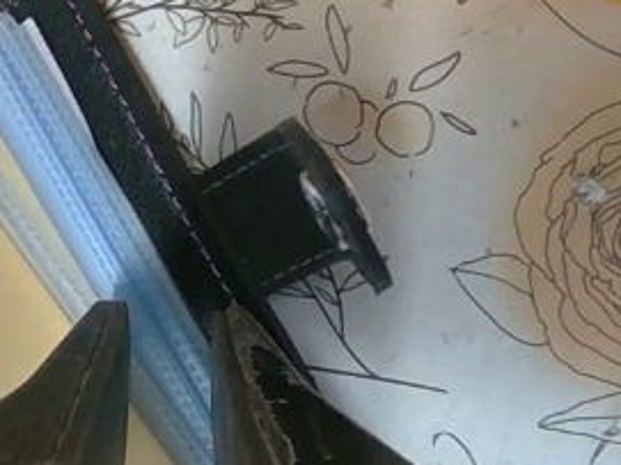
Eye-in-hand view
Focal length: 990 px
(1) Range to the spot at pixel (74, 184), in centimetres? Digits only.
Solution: 15.3
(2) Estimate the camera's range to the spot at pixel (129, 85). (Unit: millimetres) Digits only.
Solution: 152
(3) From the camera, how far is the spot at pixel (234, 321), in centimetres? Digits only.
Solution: 13.7
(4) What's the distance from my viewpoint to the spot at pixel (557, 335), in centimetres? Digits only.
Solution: 14.5
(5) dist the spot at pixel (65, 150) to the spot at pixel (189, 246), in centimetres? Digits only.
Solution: 2.5
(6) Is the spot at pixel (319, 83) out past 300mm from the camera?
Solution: no
